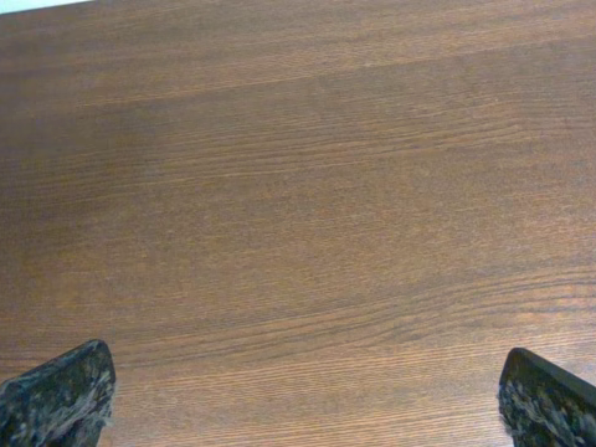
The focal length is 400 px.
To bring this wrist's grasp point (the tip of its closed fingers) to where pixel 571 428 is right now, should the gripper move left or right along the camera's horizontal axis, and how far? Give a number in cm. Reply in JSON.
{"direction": "right", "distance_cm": 4.7}

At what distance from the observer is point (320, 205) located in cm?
38.3

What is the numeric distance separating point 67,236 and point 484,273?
394mm

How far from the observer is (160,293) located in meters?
0.374

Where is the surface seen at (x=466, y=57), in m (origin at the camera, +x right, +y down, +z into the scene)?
(0.177, -0.174, 0.414)

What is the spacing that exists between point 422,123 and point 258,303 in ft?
0.776

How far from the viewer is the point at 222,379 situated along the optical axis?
0.347 metres

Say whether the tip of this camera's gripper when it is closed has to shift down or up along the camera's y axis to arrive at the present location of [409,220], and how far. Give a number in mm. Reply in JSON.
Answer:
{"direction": "up", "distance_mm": 37}

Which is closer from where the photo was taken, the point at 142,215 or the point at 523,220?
the point at 523,220

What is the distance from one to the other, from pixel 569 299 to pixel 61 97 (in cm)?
54.6

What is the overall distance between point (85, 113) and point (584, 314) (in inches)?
20.61

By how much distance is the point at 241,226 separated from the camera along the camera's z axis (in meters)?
0.385

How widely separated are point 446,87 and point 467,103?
2.7 cm

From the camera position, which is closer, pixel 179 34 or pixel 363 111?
pixel 363 111

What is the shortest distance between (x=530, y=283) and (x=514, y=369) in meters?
0.297

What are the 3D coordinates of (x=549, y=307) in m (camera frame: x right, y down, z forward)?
(0.216, 0.072, 0.335)

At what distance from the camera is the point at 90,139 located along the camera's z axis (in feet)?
1.412

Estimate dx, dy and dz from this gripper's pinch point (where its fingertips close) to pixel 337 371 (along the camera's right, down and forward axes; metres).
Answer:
(0.030, 0.091, 0.244)

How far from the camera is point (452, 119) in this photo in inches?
15.55

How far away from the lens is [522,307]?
1.109ft

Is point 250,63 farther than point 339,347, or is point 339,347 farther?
point 250,63

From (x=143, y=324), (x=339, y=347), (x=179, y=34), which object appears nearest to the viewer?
(x=339, y=347)

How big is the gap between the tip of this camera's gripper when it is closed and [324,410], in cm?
26.6

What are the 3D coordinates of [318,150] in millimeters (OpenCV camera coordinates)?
(21, -72, 400)

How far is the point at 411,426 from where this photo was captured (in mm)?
321

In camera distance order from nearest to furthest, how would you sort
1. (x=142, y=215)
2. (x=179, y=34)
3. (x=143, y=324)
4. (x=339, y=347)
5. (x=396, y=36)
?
1. (x=339, y=347)
2. (x=143, y=324)
3. (x=142, y=215)
4. (x=396, y=36)
5. (x=179, y=34)

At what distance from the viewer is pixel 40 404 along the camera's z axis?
0.070 m
